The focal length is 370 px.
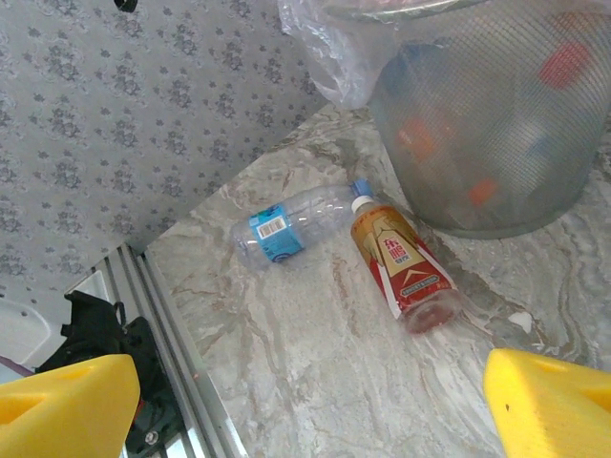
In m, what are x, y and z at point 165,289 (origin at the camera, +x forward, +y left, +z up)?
(0.586, 0.222, -0.095)

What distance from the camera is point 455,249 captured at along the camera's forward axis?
431mm

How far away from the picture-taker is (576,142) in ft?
1.075

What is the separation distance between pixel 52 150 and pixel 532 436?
69.4cm

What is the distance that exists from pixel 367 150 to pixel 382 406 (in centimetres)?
39.1

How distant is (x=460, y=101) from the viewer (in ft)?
0.944

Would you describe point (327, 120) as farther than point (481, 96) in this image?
Yes

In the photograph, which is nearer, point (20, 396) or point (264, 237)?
point (20, 396)

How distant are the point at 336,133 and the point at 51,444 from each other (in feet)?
2.134

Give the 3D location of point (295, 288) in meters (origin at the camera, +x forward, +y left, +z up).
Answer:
(0.487, 0.015, -0.077)

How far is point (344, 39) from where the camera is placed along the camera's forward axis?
29.5 cm

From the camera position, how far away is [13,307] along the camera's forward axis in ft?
1.126

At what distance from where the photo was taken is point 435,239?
0.451 meters

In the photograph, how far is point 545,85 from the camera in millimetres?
266

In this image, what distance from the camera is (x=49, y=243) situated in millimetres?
644

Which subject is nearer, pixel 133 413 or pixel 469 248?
pixel 133 413

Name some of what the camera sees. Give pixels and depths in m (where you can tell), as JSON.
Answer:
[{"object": "clear blue-labelled bottle", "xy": [286, 227]}, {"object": "red-and-gold bottle", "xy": [401, 267], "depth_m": 0.367}]

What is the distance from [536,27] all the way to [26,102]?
630mm
